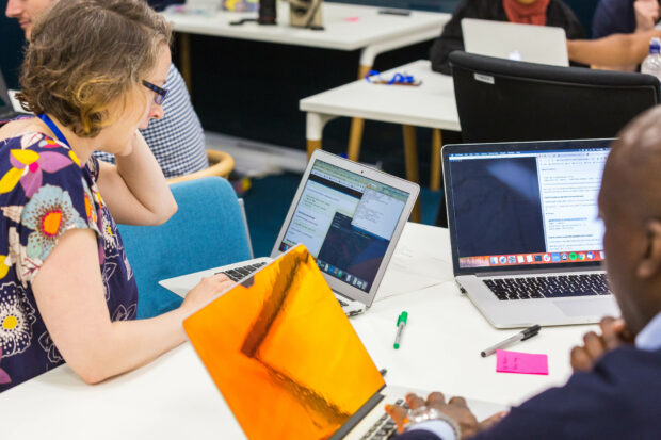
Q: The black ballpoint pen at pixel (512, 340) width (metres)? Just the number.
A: 0.01
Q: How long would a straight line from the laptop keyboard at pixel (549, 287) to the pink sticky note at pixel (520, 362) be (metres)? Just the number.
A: 0.23
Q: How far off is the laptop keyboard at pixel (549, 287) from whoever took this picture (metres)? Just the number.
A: 2.01
